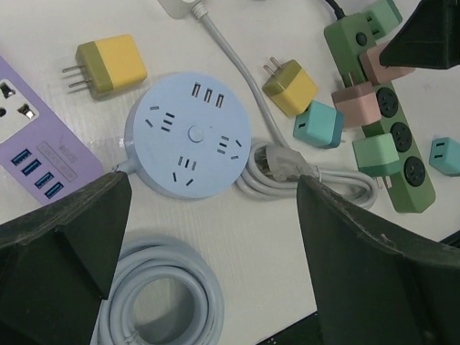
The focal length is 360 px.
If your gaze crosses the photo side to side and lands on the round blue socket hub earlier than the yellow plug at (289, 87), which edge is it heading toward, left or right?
right
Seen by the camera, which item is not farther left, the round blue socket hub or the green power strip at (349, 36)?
the green power strip
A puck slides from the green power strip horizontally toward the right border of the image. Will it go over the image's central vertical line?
no
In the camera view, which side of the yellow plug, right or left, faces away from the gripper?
right
